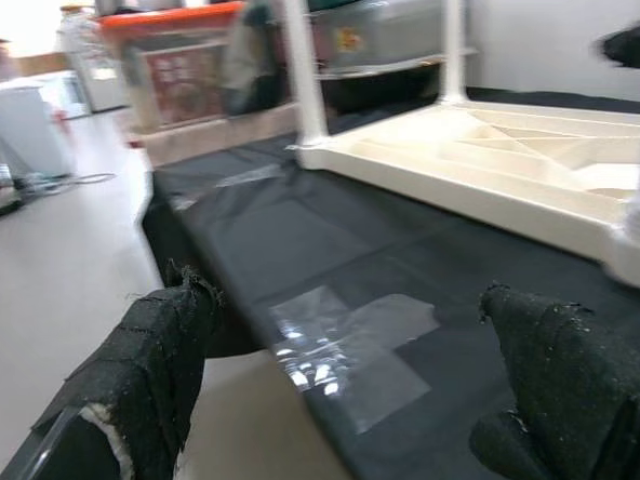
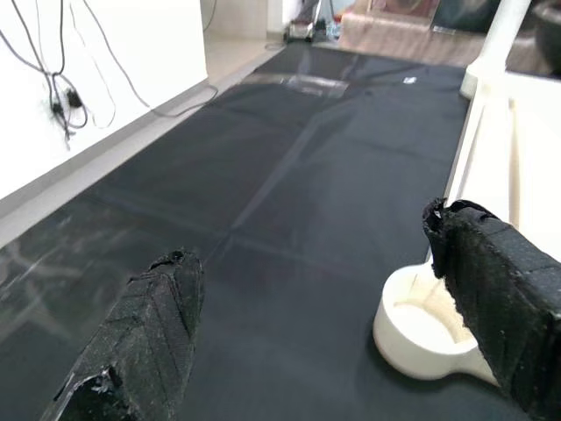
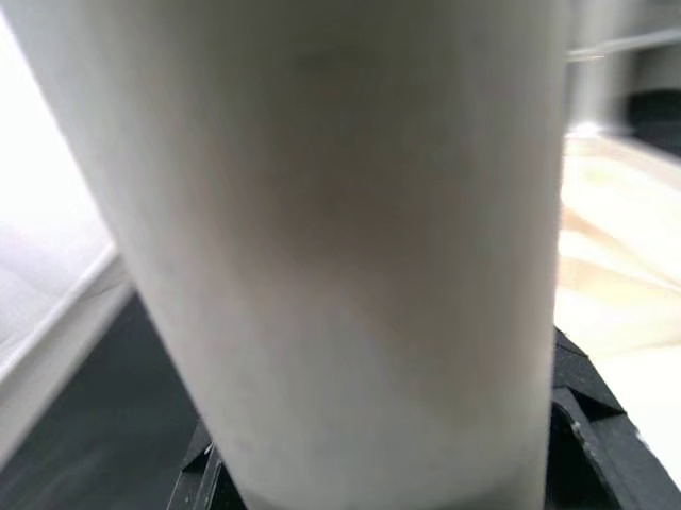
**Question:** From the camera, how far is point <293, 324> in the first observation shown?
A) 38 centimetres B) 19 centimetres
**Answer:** A) 38 centimetres

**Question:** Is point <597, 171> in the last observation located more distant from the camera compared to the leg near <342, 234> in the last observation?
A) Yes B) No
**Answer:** A) Yes

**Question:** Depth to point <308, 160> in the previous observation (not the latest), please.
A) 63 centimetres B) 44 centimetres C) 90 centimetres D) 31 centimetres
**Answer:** B) 44 centimetres

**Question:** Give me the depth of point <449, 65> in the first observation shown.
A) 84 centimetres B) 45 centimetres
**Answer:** A) 84 centimetres

